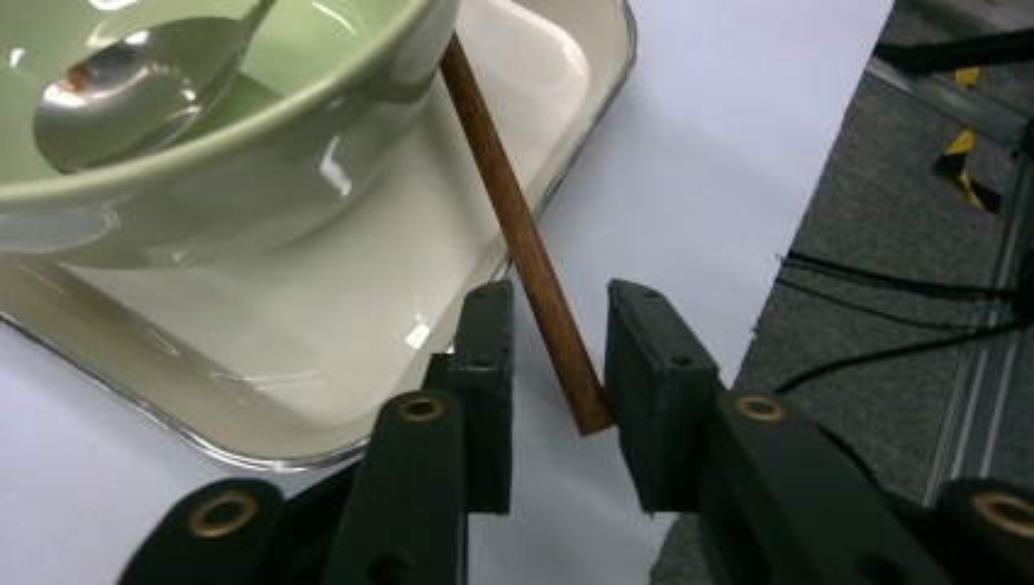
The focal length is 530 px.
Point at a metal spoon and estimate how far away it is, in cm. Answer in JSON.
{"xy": [130, 96], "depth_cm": 11.1}
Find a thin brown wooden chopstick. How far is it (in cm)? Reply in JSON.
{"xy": [586, 400], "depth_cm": 9.3}
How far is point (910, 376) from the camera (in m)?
0.817
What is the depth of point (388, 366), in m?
0.119
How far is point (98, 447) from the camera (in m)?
0.108
